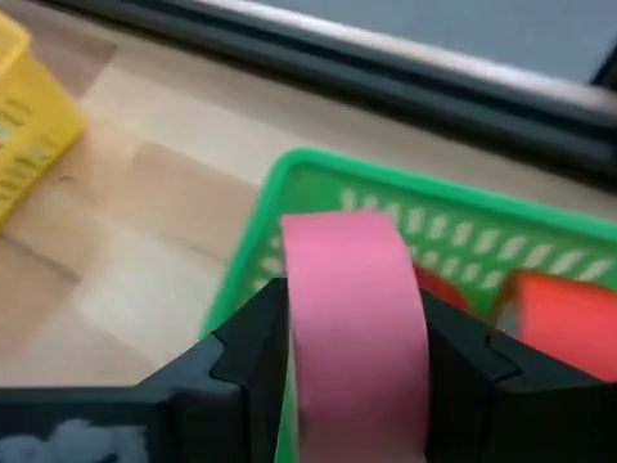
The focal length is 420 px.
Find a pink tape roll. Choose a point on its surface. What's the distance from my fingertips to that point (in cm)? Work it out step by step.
Where the fingertips would meet: pixel (347, 300), depth ≈ 10.9 cm
Pink tape roll: pixel (356, 313), depth ≈ 8.3 cm
Forward = object depth - fingertip depth = 8.3 - 10.9 = -2.6 cm
Right of the fingertips ≈ -0.1 cm
Down from the fingertips ≈ -0.2 cm
Distance = √(forward² + right² + down²) = √((-2.6)² + (-0.1)² + (-0.2)²) = 2.6 cm
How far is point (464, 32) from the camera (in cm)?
19.7
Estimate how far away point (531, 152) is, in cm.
16.8
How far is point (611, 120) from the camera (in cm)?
14.8
